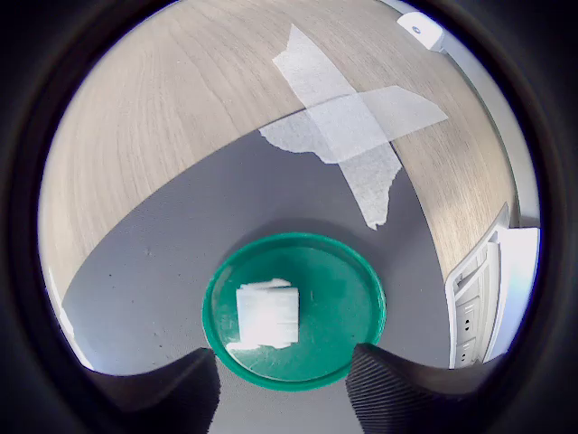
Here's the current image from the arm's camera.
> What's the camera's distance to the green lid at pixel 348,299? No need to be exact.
11 centimeters
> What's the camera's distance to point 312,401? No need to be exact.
11 centimeters
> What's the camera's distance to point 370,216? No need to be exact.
11 centimeters
